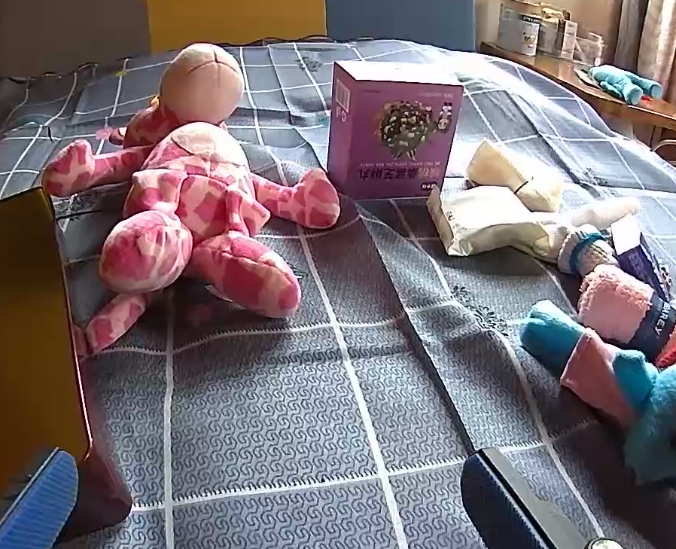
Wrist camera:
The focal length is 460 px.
In this picture, how far from the camera is point x=293, y=80?

The z-distance from the camera to point x=293, y=80 is 70.1 cm.

please estimate depth for point x=54, y=179

Point x=54, y=179 appears at a camera distance of 27.6 cm.

Estimate the real-world distance between point x=570, y=4 and point x=10, y=406.

A string stretched from point x=570, y=4 to point x=10, y=406 would measure 179.0 cm.

farther from camera: point x=636, y=388 or point x=10, y=10?

Between point x=636, y=388 and point x=10, y=10, the greater distance from the camera belongs to point x=10, y=10.

